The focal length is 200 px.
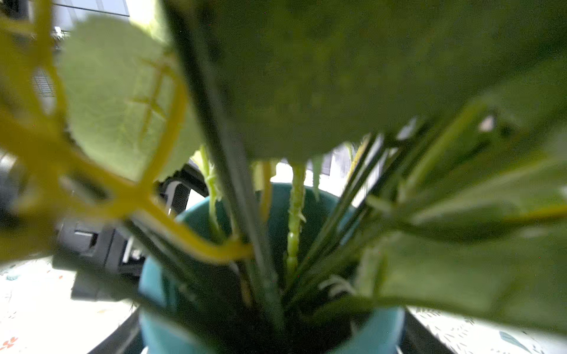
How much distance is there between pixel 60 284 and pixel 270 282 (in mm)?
444

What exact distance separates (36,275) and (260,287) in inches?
19.71

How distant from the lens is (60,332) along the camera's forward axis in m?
0.252

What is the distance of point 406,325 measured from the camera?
7.0 cm

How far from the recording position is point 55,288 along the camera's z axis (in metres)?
0.312

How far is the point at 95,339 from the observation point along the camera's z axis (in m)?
0.243

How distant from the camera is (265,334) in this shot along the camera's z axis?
0.062m

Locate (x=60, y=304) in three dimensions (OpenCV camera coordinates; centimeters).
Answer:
(-30.7, 18.0, 28.7)

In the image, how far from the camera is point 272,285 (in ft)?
0.221

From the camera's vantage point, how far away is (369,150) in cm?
6.3

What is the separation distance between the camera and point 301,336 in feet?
0.202

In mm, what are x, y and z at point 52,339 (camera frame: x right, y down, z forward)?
(-274, 195, 246)

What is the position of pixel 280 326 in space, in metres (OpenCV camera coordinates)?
(0.003, 0.048, 0.066)

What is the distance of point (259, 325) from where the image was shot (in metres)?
0.075
